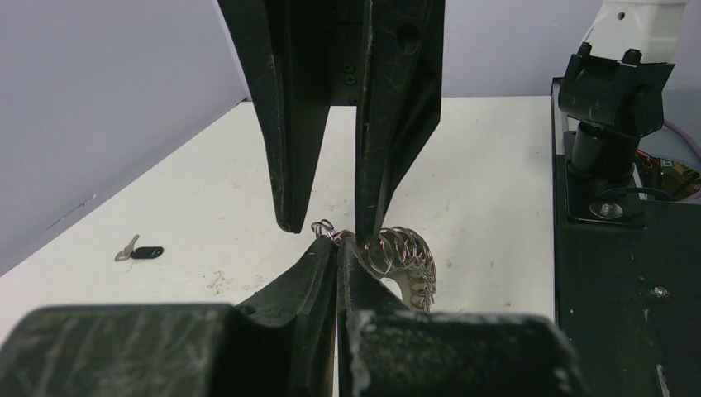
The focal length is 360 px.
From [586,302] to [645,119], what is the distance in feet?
0.640

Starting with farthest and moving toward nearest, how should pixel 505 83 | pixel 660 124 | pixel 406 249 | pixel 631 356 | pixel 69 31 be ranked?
pixel 505 83, pixel 69 31, pixel 660 124, pixel 631 356, pixel 406 249

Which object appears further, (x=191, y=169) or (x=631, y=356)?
(x=191, y=169)

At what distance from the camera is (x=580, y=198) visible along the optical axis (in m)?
0.408

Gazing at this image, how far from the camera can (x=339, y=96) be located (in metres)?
0.177

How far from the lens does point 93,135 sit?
63.7cm

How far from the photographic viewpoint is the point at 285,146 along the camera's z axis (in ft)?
0.474

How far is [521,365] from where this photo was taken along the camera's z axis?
0.030 m

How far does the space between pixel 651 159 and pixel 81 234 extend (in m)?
0.820

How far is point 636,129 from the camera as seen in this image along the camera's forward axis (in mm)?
356

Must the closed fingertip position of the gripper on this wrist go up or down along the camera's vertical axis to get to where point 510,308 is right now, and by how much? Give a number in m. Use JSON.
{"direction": "down", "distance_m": 0.079}

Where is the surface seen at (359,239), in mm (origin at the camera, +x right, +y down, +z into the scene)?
(4, 15, 148)

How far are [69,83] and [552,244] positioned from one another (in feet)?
2.470

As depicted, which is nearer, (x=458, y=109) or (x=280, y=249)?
(x=280, y=249)

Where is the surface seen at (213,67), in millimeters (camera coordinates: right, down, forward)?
(-326, -327, 859)

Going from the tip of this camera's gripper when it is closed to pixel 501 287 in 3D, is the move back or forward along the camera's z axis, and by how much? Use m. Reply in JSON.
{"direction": "forward", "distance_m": 0.195}

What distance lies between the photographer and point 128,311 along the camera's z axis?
3.4cm

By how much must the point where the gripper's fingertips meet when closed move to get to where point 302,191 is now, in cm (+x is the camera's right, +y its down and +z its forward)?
(-1.5, -2.2, 0.9)

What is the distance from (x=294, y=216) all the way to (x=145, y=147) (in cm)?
71.3

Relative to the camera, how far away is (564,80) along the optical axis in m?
0.384

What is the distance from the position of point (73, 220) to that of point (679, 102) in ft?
3.271

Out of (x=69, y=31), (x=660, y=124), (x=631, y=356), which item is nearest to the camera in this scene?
(x=631, y=356)

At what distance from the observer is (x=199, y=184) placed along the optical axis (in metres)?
0.616

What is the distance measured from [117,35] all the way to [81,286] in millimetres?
462

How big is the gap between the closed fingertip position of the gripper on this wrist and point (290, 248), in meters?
0.306

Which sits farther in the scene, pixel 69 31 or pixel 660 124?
pixel 69 31

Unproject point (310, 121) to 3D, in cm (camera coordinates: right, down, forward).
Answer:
(-1.7, -3.7, 16.0)
